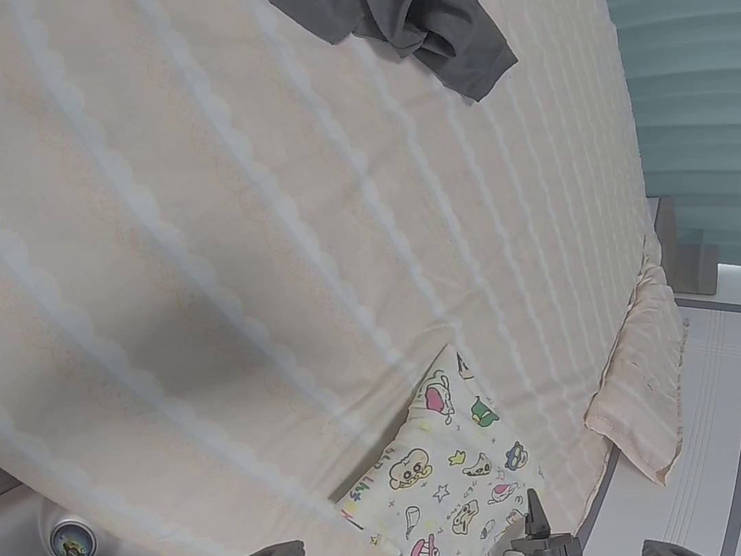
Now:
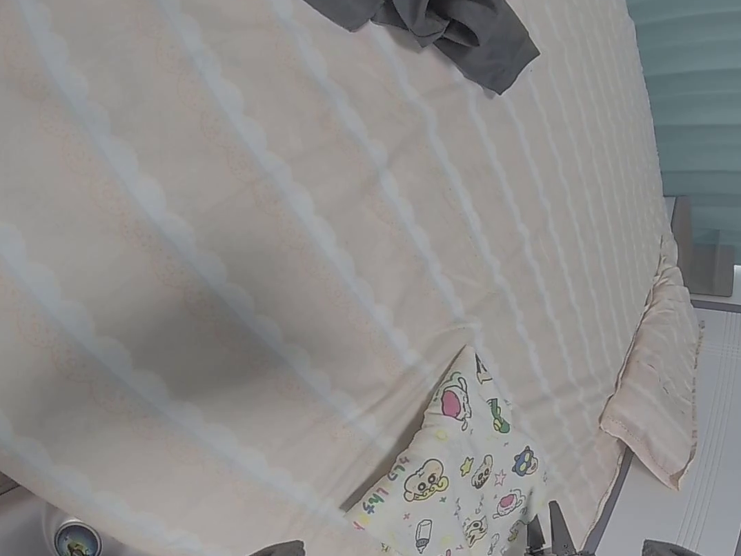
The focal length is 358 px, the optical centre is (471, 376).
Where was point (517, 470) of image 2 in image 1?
[509, 464]
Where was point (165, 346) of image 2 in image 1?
[159, 346]
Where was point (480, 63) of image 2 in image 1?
[458, 72]
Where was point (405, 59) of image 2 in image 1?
[385, 70]
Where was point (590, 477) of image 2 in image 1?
[577, 474]
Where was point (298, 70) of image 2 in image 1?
[282, 83]
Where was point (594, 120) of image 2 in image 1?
[574, 124]
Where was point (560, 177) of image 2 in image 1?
[540, 180]
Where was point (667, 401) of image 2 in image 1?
[652, 398]
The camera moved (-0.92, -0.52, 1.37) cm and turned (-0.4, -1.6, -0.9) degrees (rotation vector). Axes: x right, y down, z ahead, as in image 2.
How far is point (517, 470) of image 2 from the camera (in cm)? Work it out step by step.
Same point in image 1: (509, 464)
Lens distortion: small
Without the rotation = (509, 464) rotated by (0.4, 1.6, 0.9) degrees = (518, 462)
Parallax in y = 462 - 470 = -8 px, too small to triangulate
Depth by eye ≈ 46.5 cm
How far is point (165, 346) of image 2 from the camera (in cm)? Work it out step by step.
Same point in image 1: (159, 346)
Lens distortion: too large to triangulate
Depth by eye ≈ 17.1 cm
